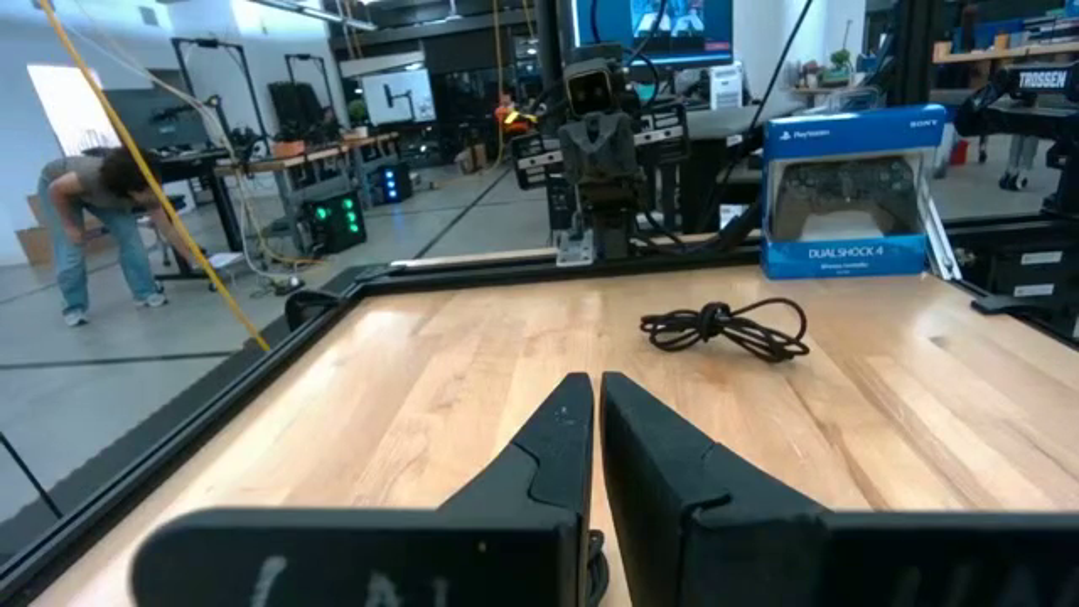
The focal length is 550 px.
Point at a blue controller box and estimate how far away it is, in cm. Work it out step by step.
Pixel: (845, 191)
Edges: (852, 113), (856, 275)
Size in pixels = √((856 − 852)² + (275 − 113)²) = 162 px
True size ≈ 18.3 cm
Depth = focal length × true size / size in pixels = 550 × 18.3 / 162 = 62.1 cm
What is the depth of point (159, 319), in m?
3.563
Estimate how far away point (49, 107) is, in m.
4.302
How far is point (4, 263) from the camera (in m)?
5.041
